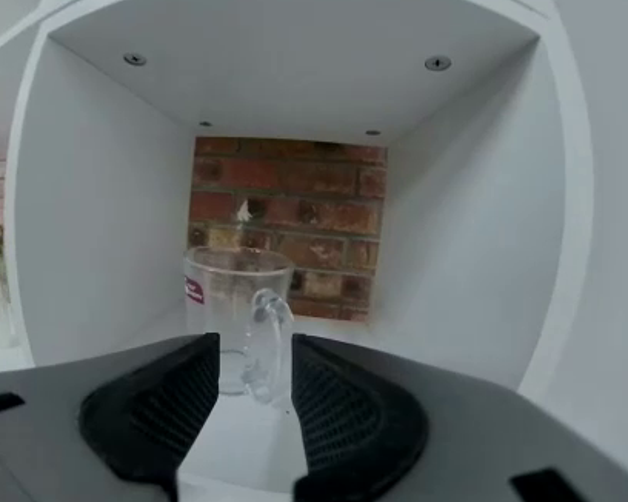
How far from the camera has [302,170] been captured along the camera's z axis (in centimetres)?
36.0

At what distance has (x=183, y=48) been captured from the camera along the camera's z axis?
3.53 inches

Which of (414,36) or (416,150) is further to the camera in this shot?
(416,150)

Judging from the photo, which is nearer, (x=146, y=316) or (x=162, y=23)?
(x=162, y=23)

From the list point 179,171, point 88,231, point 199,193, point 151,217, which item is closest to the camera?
point 88,231

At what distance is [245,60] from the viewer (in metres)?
0.11

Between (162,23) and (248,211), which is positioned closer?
(162,23)

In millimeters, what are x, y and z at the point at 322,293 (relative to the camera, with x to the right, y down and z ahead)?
(15, 72, 401)

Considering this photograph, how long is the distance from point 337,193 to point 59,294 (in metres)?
0.36

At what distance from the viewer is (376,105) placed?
0.562ft

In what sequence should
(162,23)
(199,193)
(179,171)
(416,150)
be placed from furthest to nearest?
1. (199,193)
2. (179,171)
3. (416,150)
4. (162,23)

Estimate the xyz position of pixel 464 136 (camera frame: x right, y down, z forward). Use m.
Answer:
(0.107, -0.074, 0.143)

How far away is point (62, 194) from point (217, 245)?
0.948 feet

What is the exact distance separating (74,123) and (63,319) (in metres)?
0.13

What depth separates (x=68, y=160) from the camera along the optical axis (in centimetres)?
8.5

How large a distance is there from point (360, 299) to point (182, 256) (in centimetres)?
29.5

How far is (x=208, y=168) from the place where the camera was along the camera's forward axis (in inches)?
13.68

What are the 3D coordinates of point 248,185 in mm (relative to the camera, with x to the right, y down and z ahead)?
(-105, -107, 358)

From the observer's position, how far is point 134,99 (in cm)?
12.9

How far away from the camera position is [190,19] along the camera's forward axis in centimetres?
6.9

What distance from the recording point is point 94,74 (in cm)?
8.2

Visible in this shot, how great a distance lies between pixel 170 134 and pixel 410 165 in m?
0.26

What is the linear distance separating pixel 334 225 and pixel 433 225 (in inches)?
8.09
